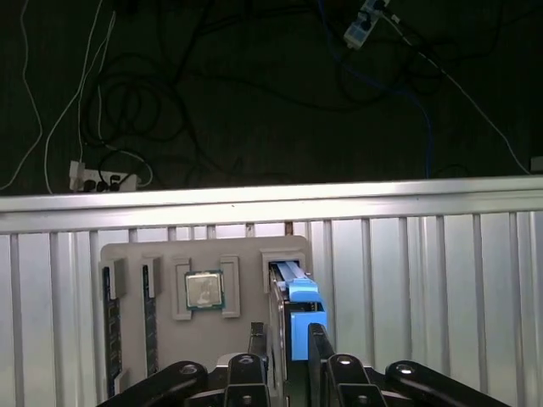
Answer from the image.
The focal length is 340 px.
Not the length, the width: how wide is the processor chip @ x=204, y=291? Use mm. around 37 mm
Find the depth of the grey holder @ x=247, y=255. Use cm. around 33.7 cm
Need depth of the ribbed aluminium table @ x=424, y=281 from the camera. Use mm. around 351 mm
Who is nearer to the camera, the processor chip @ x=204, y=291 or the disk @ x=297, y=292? the disk
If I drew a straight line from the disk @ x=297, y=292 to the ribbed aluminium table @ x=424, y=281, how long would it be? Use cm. around 22.2 cm
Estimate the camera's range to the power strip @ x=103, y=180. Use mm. around 1144 mm
